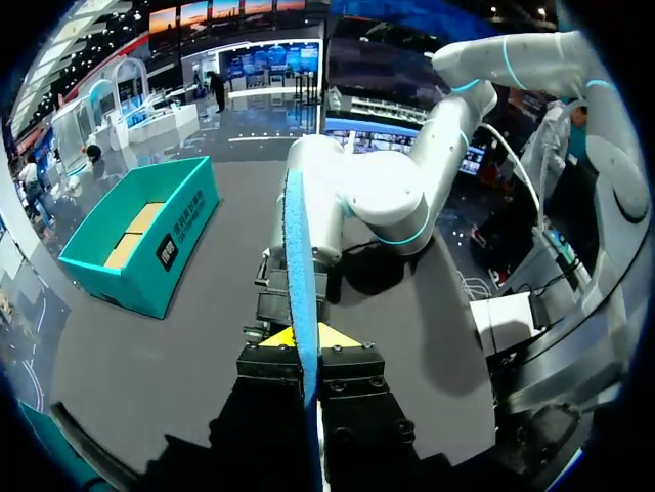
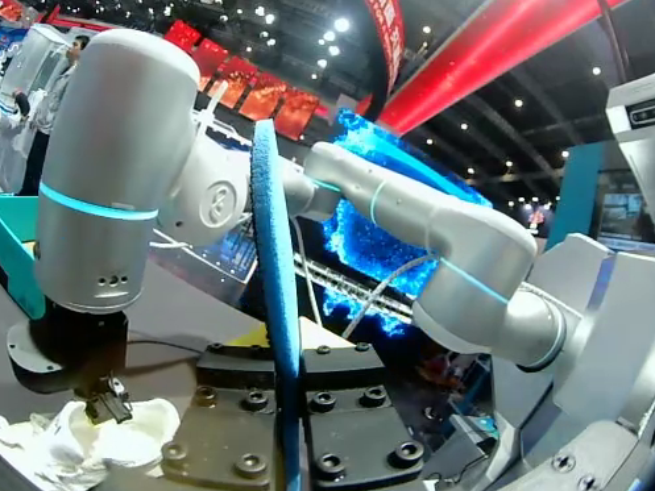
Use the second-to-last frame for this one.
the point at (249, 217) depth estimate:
518 mm
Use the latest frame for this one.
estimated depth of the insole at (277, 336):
80 mm
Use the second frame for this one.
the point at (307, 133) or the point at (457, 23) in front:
The point at (457, 23)
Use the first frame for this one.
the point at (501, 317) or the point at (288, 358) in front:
The point at (288, 358)
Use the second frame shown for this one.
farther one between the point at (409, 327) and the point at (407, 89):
The point at (407, 89)
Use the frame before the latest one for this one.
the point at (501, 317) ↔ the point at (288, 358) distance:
854 mm
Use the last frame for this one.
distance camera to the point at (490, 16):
2386 mm
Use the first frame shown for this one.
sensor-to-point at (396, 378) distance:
277 mm
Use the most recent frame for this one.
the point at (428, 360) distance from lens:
3260 mm
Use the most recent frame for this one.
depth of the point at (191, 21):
4254 mm
